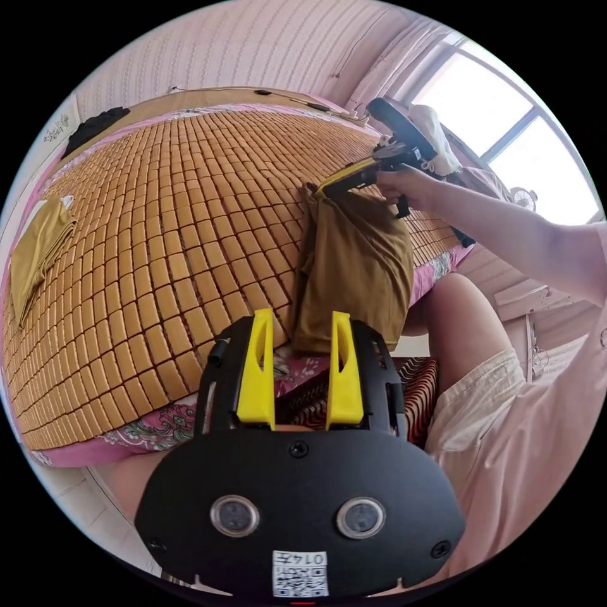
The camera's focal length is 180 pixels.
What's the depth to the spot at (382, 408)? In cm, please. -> 6.2 cm
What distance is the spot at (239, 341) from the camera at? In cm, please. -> 9.1 cm
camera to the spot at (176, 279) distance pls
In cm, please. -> 17.2 cm
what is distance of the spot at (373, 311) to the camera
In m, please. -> 0.250 m
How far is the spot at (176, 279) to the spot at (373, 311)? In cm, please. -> 26.3 cm
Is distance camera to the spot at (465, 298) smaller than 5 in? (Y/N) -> N
